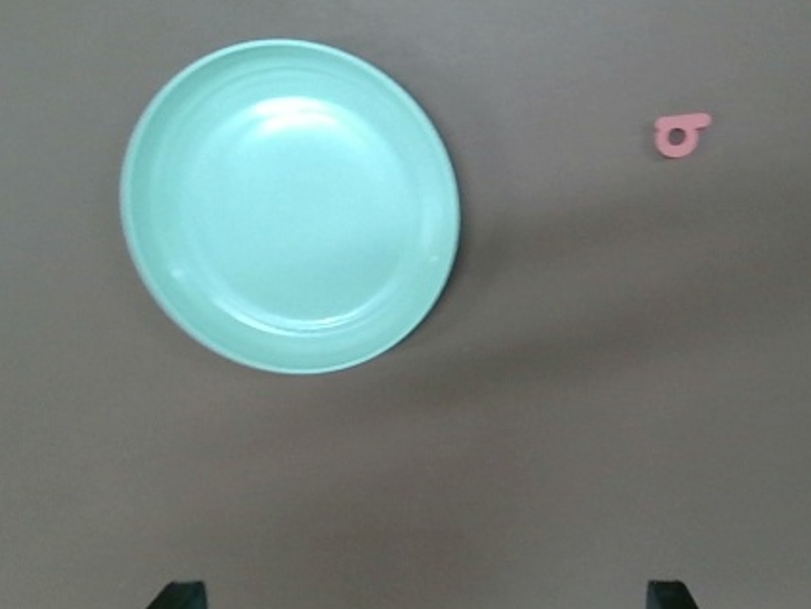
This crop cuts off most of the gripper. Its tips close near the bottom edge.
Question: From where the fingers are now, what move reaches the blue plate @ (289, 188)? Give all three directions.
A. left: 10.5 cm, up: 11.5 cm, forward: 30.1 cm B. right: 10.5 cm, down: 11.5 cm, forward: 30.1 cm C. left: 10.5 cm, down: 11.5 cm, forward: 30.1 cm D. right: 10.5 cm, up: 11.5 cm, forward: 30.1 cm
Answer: A.

